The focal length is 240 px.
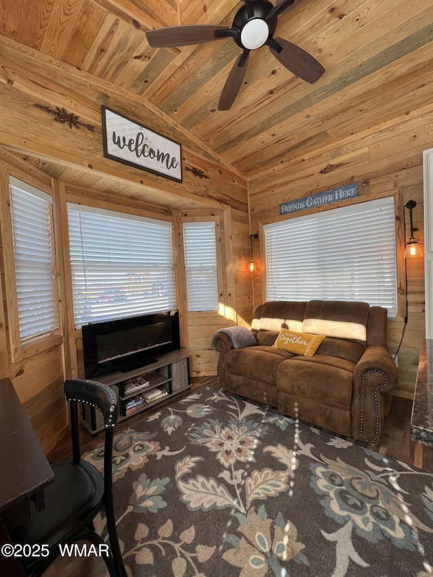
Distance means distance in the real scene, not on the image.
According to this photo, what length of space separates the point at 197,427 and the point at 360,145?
375cm

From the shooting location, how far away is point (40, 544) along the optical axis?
875mm

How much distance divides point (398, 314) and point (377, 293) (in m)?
0.32

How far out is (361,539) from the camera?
4.20 feet

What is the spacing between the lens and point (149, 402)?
277cm

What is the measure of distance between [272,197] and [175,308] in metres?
2.34

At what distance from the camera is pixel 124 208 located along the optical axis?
297cm

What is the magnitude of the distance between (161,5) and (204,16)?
13.0 inches

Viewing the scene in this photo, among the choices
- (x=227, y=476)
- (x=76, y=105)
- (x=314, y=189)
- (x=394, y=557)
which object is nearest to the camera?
(x=394, y=557)

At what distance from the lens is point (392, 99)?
8.21ft

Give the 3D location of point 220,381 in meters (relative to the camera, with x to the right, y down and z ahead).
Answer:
(0.06, 1.19, 3.03)

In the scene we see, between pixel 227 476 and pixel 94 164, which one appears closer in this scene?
pixel 227 476

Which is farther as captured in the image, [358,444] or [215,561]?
[358,444]

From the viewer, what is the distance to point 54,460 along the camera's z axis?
6.50 ft

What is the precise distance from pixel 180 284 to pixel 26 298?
6.24 ft

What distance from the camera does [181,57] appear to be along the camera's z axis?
2096 millimetres

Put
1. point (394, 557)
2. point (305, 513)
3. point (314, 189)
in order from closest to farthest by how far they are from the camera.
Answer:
1. point (394, 557)
2. point (305, 513)
3. point (314, 189)

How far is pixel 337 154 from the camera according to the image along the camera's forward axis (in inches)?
123

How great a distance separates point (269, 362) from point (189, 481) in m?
1.30

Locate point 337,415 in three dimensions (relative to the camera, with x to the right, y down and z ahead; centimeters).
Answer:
(107, 112, 210)

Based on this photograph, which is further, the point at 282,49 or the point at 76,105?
the point at 76,105

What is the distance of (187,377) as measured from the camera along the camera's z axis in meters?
3.17

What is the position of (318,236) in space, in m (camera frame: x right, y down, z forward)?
(1.44, -0.73, 3.36)
